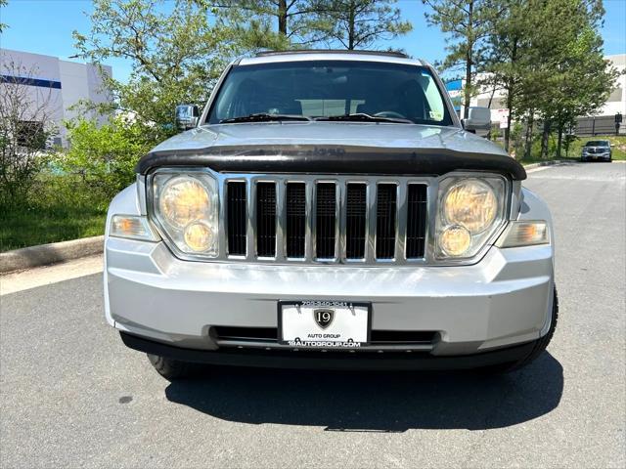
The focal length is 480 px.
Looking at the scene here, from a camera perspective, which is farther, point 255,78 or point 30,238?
point 30,238

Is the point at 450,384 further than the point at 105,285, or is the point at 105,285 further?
the point at 450,384

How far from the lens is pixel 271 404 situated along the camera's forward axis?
2516 mm

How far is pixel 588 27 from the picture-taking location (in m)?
35.0

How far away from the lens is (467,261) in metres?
2.05

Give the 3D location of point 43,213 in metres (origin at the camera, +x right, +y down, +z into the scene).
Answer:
(-3.77, -0.29, 6.75)

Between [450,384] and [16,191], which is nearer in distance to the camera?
[450,384]

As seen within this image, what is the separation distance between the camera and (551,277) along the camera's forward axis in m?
2.06

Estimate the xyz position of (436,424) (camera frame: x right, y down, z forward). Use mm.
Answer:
(604, 929, 2359)

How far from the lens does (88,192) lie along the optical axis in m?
8.02

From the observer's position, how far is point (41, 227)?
598 centimetres

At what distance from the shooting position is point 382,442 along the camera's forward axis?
2215mm

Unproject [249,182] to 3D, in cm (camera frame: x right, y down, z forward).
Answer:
(-26, -22, 202)

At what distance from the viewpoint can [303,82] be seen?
3.44 metres

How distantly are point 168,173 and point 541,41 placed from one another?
96.1 feet

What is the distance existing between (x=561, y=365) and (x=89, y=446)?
2.68m

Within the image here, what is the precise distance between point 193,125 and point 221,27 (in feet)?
22.1

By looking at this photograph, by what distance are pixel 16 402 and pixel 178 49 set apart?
7.39 meters

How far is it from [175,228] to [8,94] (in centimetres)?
649

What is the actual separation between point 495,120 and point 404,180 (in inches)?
2368

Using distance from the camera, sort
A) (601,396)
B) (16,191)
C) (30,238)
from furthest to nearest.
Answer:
(16,191) > (30,238) > (601,396)

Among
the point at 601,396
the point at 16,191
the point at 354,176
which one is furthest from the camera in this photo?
the point at 16,191

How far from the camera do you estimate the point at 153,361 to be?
103 inches
